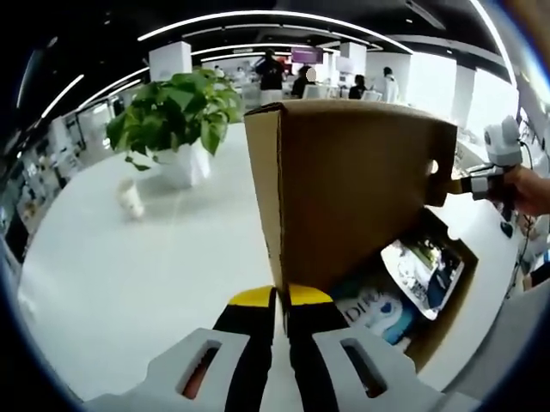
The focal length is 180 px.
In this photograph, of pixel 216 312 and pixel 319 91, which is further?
pixel 319 91

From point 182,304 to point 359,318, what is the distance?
250 mm

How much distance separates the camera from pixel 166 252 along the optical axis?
29.1 centimetres

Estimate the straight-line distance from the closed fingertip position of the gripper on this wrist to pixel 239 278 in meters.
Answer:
0.165

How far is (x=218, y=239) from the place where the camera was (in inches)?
12.60

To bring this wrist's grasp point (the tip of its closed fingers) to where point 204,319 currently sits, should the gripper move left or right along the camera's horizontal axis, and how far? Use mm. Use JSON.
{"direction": "left", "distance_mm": 108}

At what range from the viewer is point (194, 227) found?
1.127 ft

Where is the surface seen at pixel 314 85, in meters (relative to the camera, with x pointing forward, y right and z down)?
(2.213, 0.490, -1.749)

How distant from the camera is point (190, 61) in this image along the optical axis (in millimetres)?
3382

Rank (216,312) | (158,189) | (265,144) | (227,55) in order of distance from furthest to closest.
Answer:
(227,55) > (158,189) > (216,312) > (265,144)

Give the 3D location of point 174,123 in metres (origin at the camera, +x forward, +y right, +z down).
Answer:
(0.299, -0.220, -0.168)

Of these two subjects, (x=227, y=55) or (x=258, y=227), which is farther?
(x=227, y=55)

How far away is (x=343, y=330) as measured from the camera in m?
0.057

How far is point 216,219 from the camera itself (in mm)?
362

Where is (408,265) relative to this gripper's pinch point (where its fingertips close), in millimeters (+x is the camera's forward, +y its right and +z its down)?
(62, 169, 29)

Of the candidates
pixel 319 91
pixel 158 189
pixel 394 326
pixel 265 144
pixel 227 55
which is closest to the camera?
pixel 265 144

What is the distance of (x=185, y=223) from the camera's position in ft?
1.146

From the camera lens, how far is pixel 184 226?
1.127 feet

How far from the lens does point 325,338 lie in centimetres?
5.3

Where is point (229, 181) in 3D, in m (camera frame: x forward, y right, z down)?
(0.465, -0.138, -0.062)

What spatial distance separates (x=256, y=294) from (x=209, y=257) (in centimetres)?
23.0

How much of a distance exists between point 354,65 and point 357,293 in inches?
171.51

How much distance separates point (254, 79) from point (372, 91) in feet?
6.669

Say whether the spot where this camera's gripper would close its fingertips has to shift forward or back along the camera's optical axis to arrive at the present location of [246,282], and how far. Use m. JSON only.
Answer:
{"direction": "forward", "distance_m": 0.133}

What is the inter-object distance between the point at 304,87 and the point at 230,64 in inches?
164.66

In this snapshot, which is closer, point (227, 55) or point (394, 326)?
point (394, 326)

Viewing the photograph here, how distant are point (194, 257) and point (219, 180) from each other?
0.243 metres
